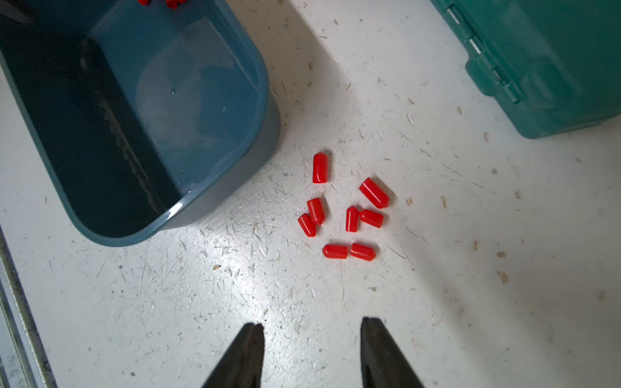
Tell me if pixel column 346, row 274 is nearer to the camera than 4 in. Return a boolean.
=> false
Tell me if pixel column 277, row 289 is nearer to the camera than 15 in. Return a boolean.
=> true
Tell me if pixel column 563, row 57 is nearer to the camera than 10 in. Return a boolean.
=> true
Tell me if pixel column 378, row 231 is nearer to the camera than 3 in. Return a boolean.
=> false
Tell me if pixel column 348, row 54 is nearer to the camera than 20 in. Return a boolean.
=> true
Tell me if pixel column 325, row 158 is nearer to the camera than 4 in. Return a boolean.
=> false
